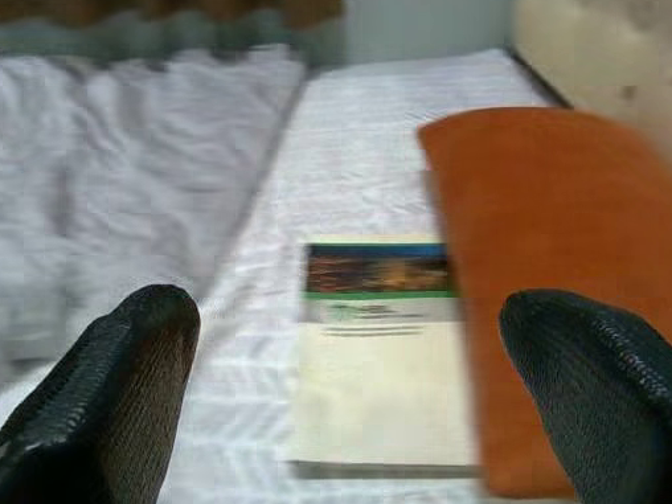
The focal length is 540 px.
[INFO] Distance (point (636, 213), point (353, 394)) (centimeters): 25.9
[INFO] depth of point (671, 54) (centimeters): 57.4
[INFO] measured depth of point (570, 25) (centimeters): 79.7
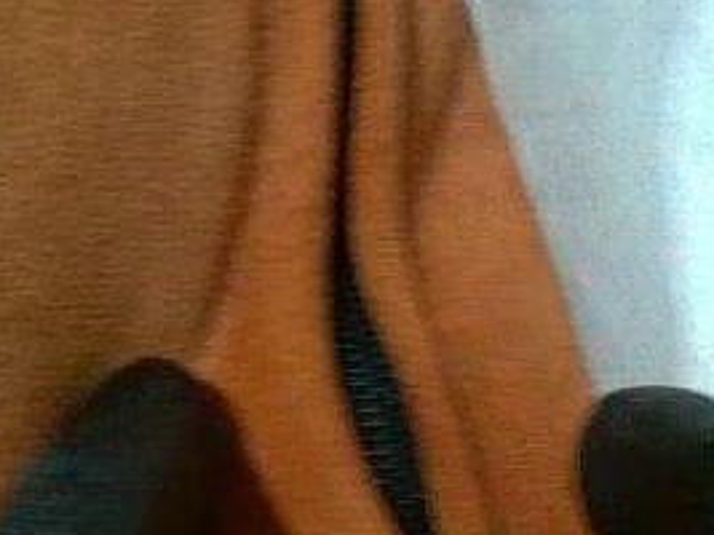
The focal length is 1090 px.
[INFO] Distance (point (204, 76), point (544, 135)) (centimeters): 3.9
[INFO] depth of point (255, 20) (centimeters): 11.0
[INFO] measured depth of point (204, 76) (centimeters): 10.6
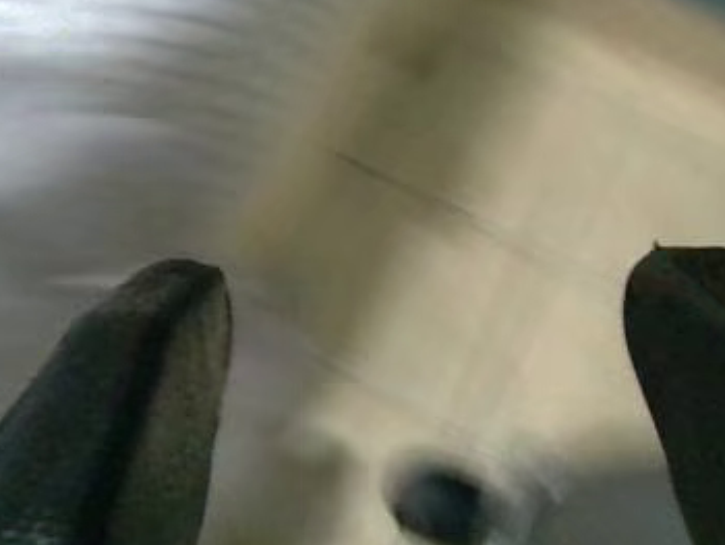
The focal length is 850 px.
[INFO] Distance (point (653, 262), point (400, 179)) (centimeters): 71.5
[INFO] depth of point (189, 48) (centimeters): 33.7
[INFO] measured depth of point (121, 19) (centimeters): 31.1
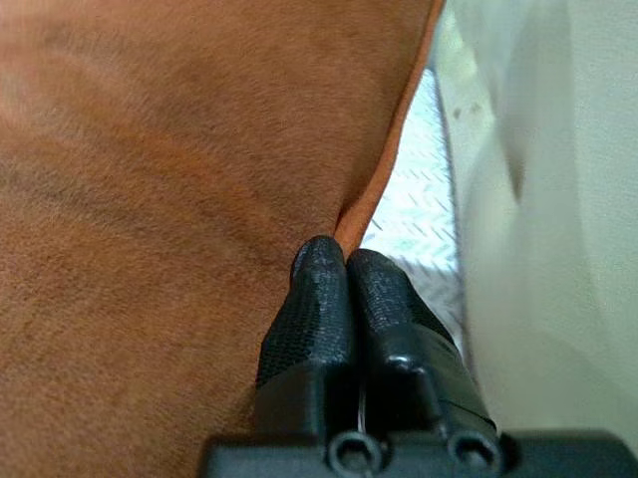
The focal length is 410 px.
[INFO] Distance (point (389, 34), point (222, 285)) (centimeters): 10.6
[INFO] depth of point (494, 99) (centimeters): 41.9
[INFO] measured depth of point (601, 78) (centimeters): 23.0
